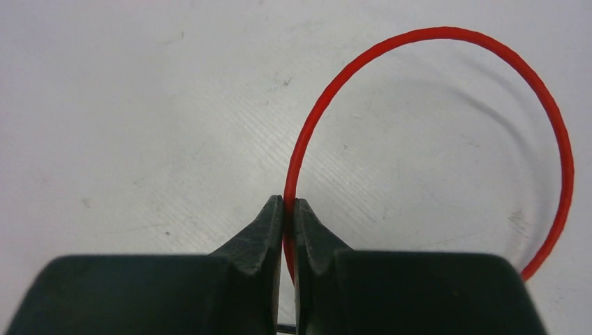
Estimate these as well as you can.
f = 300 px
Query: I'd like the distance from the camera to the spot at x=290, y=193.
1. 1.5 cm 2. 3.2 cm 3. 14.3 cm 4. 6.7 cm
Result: 3
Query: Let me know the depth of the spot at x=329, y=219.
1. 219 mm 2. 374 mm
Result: 1
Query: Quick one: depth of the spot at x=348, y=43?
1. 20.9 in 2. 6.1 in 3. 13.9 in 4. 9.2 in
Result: 4
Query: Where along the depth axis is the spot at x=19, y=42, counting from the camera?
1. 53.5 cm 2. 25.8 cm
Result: 2
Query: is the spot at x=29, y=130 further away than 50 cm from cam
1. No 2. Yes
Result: 1
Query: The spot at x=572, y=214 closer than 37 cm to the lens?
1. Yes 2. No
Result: 1
